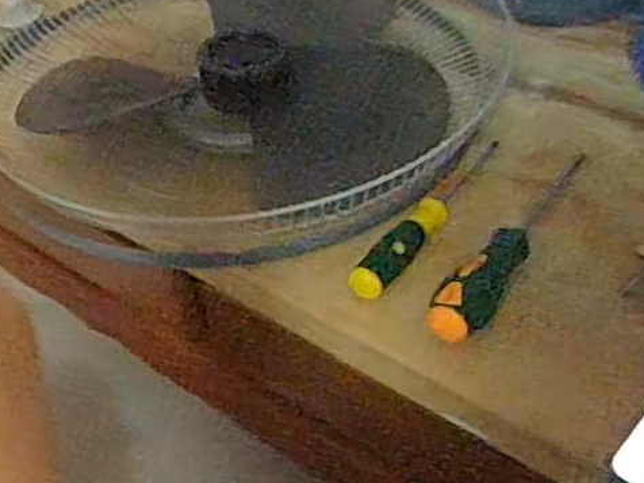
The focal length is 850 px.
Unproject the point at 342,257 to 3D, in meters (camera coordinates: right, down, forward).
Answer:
(0.014, 0.012, 0.597)

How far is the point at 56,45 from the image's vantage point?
82.2 centimetres

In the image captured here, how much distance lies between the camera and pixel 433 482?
2.653ft

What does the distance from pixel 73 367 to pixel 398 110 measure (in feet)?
2.07

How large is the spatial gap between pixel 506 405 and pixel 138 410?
2.116ft

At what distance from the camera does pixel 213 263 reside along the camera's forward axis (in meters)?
0.61

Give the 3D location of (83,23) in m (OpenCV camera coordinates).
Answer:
(-0.238, -0.216, 0.841)

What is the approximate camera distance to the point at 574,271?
583mm

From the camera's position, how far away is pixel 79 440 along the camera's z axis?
1.07m

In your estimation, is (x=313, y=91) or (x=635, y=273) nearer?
(x=635, y=273)

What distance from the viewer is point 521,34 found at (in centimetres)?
82.3

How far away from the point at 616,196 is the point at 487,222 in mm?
92

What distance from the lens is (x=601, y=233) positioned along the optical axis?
59.6 cm

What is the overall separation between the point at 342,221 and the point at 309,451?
1.284 ft

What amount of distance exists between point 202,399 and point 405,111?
1.610 ft

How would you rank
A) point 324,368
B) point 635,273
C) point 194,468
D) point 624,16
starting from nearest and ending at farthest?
1. point 635,273
2. point 624,16
3. point 324,368
4. point 194,468

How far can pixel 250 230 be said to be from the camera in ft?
1.93

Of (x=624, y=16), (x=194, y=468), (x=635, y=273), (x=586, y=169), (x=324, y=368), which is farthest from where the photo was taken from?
(x=194, y=468)

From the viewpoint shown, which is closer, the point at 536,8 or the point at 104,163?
the point at 104,163

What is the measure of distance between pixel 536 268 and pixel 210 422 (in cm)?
53.2

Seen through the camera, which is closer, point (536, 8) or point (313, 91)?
point (313, 91)

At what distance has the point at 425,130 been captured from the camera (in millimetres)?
613

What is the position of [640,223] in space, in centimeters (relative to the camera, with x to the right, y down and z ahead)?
(21.3, -1.1, 59.5)
